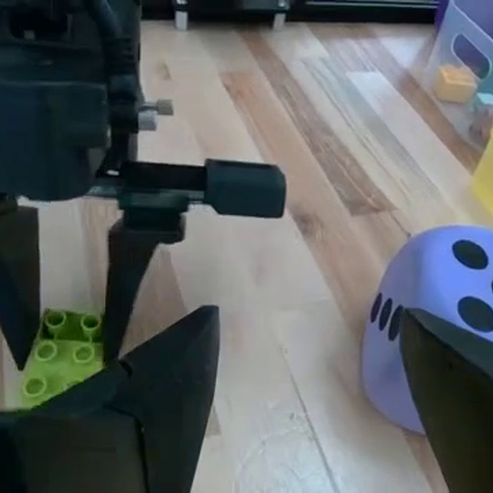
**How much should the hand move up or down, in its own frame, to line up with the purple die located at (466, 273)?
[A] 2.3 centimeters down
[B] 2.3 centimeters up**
[A] 2.3 centimeters down

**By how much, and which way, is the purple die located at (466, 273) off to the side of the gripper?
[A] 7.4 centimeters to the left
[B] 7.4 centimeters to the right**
[B] 7.4 centimeters to the right

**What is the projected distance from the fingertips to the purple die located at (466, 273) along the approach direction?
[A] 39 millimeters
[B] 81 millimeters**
[B] 81 millimeters

